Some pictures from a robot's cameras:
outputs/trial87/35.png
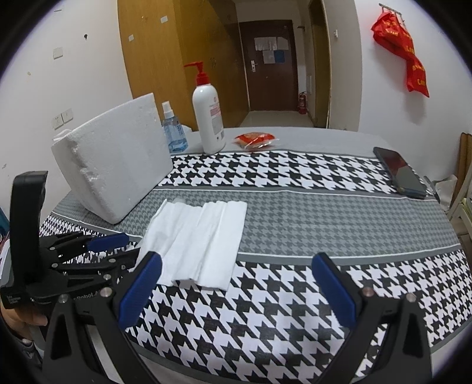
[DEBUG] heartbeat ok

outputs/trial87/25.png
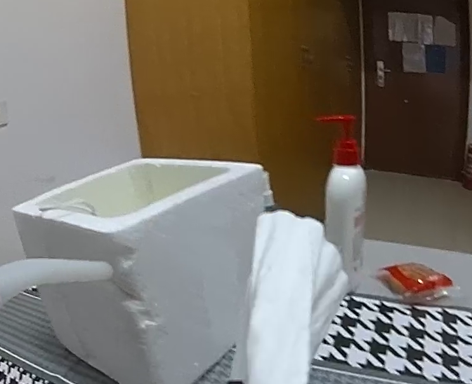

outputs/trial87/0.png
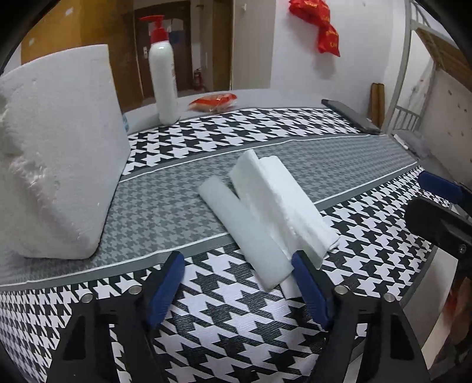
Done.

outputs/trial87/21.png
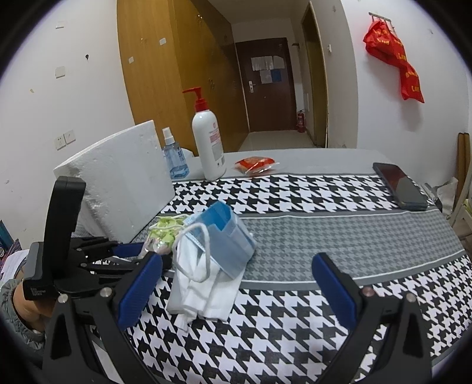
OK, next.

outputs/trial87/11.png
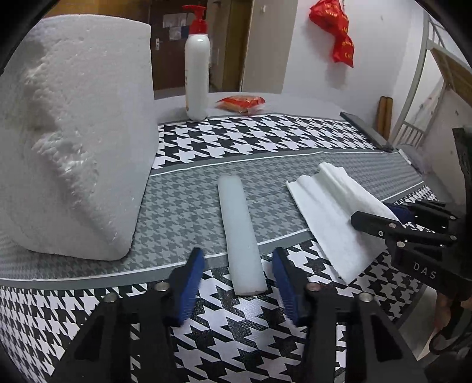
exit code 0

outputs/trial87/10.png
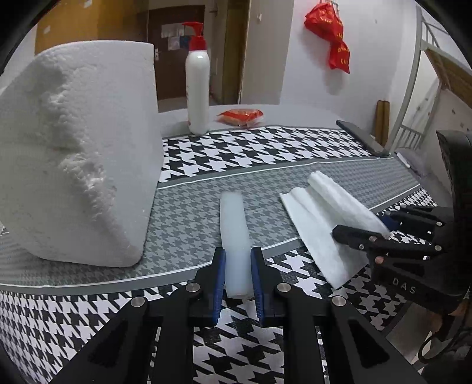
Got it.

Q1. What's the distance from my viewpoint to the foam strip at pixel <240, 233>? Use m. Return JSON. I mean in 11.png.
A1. {"result_m": 0.136}

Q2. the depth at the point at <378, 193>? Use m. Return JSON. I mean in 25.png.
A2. {"result_m": 3.119}

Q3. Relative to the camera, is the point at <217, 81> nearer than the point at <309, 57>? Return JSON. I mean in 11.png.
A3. {"result": false}

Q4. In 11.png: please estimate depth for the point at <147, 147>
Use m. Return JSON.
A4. {"result_m": 0.167}

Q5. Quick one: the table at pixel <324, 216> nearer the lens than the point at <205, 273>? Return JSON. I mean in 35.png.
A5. {"result": false}

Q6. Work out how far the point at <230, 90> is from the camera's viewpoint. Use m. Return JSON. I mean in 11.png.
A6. {"result_m": 2.361}

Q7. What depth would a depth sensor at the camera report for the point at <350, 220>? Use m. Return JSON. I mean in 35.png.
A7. {"result_m": 0.193}

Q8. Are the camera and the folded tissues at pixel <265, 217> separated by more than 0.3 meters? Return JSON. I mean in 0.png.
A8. {"result": false}

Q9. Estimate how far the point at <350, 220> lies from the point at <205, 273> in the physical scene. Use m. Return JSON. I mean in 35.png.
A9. {"result_m": 0.179}

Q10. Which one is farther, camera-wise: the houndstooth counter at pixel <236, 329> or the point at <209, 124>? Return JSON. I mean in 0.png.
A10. {"result": "point at <209, 124>"}

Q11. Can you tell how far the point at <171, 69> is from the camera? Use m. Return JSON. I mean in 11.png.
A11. {"result_m": 2.579}

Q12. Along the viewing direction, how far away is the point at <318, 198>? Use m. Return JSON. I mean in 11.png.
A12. {"result_m": 0.171}

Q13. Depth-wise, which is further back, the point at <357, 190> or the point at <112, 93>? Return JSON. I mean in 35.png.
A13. {"result": "point at <112, 93>"}

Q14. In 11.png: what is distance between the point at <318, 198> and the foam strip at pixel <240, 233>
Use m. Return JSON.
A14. {"result_m": 0.091}

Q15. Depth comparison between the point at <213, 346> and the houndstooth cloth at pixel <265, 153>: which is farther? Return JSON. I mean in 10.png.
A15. {"result": "houndstooth cloth at pixel <265, 153>"}

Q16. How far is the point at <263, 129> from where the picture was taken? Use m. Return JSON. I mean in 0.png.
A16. {"result_m": 0.255}

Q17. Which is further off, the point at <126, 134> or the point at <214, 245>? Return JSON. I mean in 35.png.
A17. {"result": "point at <126, 134>"}

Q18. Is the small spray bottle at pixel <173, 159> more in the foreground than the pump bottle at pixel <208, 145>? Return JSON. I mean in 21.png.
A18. {"result": false}

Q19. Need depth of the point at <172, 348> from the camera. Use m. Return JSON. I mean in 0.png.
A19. {"result_m": 0.082}

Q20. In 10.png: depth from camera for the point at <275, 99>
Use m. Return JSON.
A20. {"result_m": 1.220}

